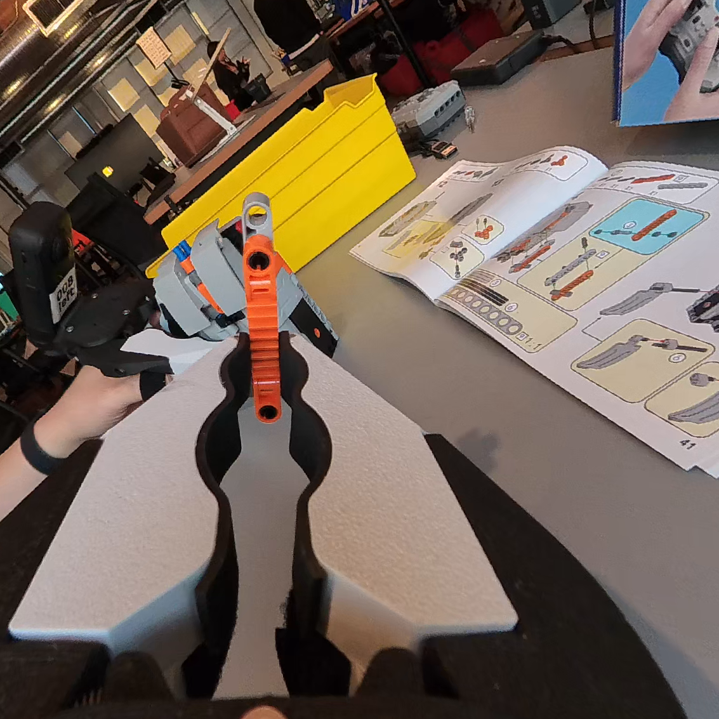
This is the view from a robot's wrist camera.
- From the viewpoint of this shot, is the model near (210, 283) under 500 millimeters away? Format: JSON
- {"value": true}
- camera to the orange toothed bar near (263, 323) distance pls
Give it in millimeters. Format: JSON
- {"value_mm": 130}
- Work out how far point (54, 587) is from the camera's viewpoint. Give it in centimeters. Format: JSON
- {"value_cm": 6.1}
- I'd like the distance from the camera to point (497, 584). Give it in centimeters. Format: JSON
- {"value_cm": 7.2}
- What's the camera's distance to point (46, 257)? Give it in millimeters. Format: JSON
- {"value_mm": 306}
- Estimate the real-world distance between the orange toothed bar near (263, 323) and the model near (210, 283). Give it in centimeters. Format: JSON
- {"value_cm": 18.6}
